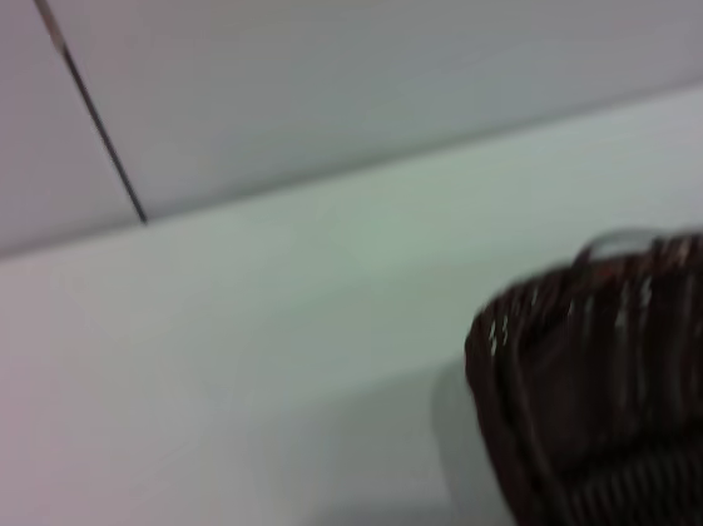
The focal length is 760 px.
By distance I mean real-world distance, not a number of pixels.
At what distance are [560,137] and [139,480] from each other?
0.332 meters

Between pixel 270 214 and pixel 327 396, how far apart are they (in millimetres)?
141

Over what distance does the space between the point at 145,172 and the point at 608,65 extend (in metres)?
0.300

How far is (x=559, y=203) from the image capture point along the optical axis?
0.465 metres

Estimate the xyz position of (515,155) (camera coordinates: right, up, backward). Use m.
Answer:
(0.107, 0.070, -0.496)

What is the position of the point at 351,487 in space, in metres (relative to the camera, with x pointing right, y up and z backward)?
(0.000, -0.104, -0.354)

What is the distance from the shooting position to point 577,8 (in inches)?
17.76

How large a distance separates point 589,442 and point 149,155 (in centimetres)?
28.6

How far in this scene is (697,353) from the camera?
371mm

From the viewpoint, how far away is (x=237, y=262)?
458 mm

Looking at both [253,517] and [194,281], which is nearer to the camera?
[253,517]

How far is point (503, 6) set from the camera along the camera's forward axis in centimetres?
43.6

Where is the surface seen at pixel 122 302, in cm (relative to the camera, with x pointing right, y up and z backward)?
(-13.3, -2.3, -44.8)

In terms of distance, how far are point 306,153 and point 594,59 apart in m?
0.193

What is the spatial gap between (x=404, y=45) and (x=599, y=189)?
0.149 metres

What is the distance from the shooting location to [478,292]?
0.426 metres

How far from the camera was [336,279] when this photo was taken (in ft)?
1.446

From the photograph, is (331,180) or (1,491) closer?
(1,491)

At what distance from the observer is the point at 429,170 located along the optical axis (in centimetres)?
49.5

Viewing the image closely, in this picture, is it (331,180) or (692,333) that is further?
(331,180)

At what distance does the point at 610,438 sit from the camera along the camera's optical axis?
358 mm
